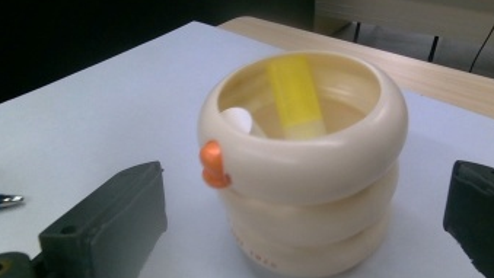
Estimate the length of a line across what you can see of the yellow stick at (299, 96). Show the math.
True size ≈ 2.7 cm
Endpoints: (274, 103), (317, 92)
Apparent size = √((317 - 274)² + (103 - 92)²) = 44 px
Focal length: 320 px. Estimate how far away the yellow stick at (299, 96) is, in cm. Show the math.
Depth = focal length × true size / apparent size = 320 × 2.7 / 44 = 19.6 cm
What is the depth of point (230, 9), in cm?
102.3
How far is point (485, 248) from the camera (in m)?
0.08
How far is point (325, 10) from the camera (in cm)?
159.1
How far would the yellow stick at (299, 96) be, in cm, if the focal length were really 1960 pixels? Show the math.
Depth = focal length × true size / apparent size = 1960 × 2.7 / 44 = 120.3 cm
